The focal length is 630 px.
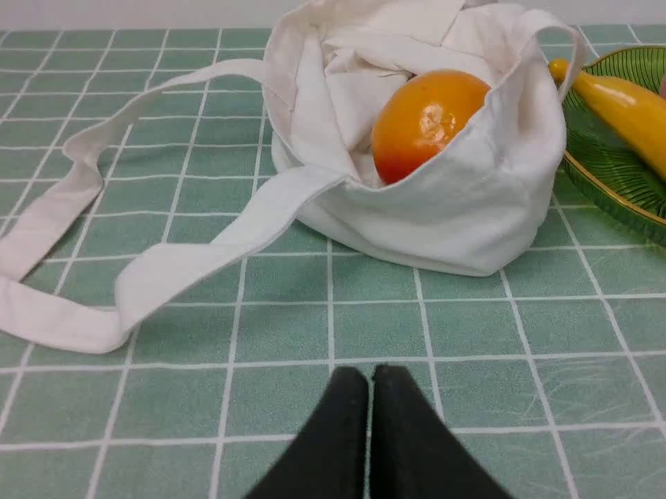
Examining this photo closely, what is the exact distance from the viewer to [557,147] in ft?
1.013

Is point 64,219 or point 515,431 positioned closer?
point 515,431

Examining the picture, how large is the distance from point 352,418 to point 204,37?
0.547 m

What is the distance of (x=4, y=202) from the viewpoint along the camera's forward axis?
0.395 m

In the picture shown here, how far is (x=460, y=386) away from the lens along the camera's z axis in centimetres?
28.5

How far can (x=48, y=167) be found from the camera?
423mm

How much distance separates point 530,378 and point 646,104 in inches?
8.47

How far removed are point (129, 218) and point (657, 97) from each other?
1.118 feet

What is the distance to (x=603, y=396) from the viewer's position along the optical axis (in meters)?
0.279

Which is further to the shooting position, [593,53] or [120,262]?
[593,53]

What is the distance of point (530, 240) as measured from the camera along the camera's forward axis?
1.050 ft

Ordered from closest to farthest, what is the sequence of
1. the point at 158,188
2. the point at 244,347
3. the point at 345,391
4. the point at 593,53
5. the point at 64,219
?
the point at 345,391 → the point at 244,347 → the point at 64,219 → the point at 158,188 → the point at 593,53

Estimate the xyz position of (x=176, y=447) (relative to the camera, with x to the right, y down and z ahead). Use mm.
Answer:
(-65, 83, 265)

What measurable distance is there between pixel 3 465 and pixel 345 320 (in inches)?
6.30

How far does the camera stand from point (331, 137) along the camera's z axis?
0.379 metres

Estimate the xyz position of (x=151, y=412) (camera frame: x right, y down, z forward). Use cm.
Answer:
(-7.9, 7.2, 27.8)

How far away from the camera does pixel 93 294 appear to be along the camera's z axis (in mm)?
333

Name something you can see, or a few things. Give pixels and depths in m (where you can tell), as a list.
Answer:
- white cloth bag (437, 187): 0.277 m
- container (639, 201)
- orange-yellow fruit (425, 123): 0.331 m
